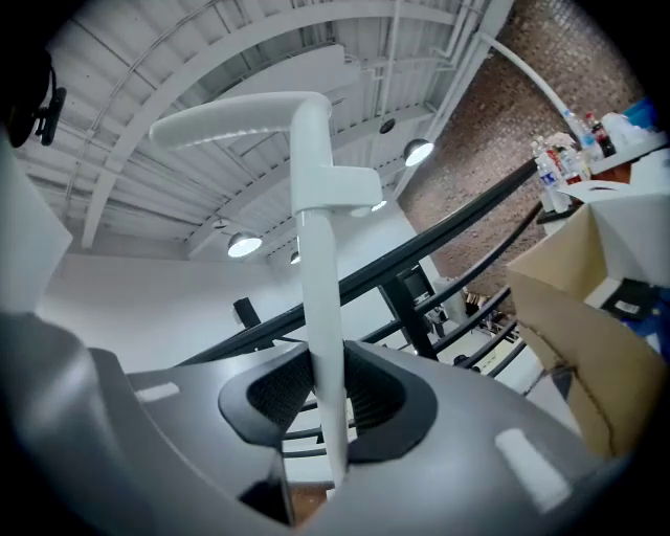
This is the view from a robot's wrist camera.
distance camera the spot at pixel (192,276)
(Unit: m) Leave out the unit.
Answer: 2.45
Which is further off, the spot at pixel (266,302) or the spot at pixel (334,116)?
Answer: spot at pixel (266,302)
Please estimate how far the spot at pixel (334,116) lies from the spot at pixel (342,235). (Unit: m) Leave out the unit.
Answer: 4.20
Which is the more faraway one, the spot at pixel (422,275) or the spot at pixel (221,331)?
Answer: spot at pixel (422,275)
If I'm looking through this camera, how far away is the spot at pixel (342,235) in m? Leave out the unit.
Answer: 5.92
